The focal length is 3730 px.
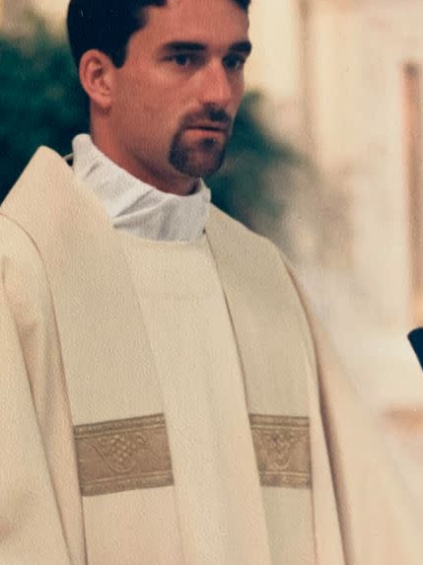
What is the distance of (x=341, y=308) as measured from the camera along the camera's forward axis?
1095cm

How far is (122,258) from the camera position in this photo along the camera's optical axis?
19.6 feet

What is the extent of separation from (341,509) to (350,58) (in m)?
5.48

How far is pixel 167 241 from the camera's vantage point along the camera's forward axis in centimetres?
612

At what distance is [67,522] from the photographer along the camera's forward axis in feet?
18.1

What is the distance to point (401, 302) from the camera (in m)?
11.1

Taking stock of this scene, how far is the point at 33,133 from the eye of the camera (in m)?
9.42

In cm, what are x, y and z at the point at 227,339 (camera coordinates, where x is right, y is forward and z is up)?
(3, 607, -9)

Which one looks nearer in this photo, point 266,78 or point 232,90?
point 232,90

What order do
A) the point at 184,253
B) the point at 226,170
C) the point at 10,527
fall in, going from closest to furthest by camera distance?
the point at 10,527
the point at 184,253
the point at 226,170

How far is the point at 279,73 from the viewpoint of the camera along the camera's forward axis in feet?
35.4

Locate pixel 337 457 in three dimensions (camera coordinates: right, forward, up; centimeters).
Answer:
(21, 610, -29)

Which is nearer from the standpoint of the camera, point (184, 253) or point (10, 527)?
point (10, 527)

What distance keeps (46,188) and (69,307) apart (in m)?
0.23

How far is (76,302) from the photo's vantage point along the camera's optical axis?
5.81 meters

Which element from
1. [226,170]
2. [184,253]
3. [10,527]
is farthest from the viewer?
[226,170]

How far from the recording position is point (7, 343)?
214 inches

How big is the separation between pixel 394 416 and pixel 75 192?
4.75m

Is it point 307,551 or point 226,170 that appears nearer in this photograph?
point 307,551

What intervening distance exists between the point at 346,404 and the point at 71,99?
11.5 feet

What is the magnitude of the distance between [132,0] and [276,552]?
0.92 m

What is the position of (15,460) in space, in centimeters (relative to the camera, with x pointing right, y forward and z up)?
(-28, 527, -25)

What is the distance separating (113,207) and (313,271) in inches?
185
